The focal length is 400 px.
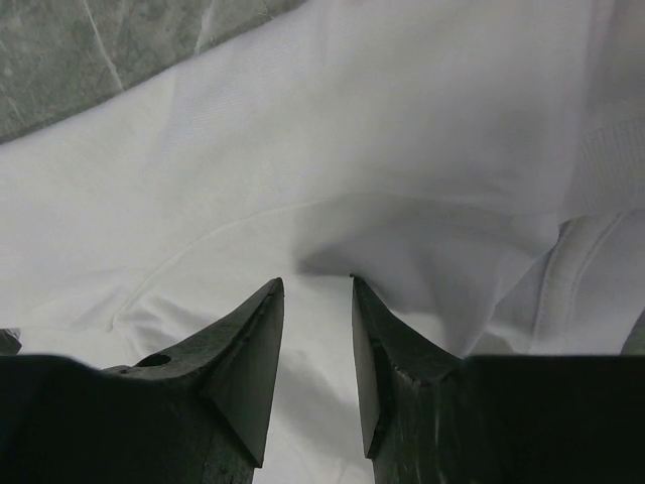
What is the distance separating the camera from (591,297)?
0.126 metres

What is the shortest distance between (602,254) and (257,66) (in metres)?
0.119

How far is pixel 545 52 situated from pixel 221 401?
10.3 centimetres

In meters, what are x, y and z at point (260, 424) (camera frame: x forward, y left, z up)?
(0.108, 0.019, -0.050)

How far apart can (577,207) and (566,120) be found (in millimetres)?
30

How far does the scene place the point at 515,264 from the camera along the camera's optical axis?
0.115 m

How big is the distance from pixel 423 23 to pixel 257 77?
0.051 meters

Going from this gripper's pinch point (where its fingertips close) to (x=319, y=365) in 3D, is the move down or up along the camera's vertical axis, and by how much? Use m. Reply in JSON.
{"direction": "down", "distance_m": 0.041}

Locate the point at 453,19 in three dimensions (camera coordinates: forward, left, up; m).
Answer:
(0.097, -0.030, 0.055)

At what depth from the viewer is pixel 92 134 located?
0.527 ft

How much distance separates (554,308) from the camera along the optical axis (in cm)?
13.2

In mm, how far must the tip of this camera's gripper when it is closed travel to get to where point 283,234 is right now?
24

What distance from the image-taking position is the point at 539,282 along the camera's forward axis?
12.9 cm

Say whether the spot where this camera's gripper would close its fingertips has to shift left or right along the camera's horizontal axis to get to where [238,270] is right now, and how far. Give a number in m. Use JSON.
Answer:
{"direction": "left", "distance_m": 0.035}

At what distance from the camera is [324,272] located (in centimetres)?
14.9

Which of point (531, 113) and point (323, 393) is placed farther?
point (323, 393)

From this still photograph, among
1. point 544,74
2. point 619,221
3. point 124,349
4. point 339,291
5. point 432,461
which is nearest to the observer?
point 432,461

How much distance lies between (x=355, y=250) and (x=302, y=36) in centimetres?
6.8

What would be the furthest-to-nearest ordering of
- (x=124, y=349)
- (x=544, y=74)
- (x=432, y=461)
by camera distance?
(x=124, y=349) > (x=544, y=74) > (x=432, y=461)

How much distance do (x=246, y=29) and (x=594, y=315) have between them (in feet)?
0.473

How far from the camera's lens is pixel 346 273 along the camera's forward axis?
0.477ft

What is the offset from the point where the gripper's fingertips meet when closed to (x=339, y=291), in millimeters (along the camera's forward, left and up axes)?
(5, -9, -2)

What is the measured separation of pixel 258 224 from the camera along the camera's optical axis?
151mm

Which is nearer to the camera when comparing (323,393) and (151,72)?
(151,72)

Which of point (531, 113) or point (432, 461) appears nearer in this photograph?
point (432, 461)

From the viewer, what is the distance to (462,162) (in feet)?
0.345

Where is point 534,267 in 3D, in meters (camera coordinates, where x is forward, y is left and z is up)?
(0.128, -0.066, -0.009)
